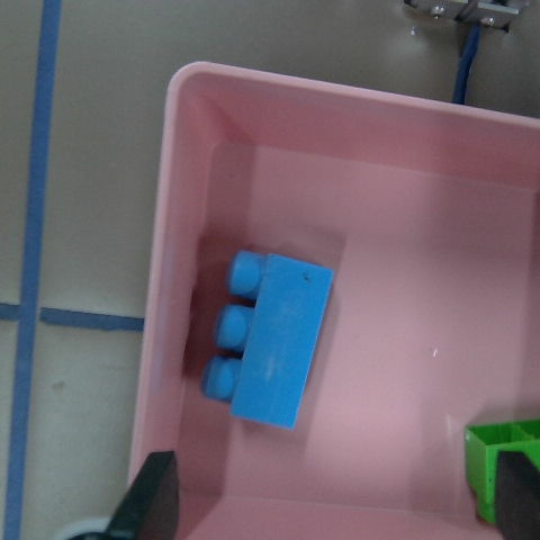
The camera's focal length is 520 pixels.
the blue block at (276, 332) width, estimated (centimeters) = 6
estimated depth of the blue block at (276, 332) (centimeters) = 30
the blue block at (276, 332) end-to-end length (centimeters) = 10
